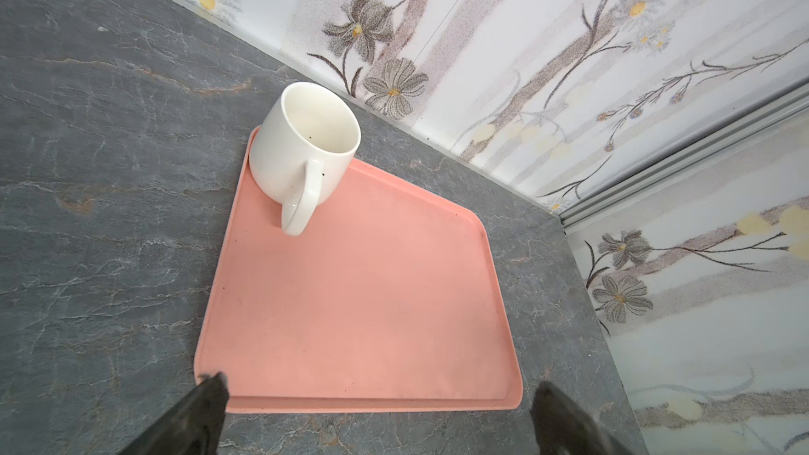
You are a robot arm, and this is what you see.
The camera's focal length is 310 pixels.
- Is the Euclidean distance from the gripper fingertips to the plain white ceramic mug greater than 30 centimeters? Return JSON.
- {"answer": false}
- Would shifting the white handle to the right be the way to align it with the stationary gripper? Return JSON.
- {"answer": true}
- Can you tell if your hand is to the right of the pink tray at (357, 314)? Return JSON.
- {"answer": true}
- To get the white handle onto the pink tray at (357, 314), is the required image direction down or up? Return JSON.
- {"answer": "down"}
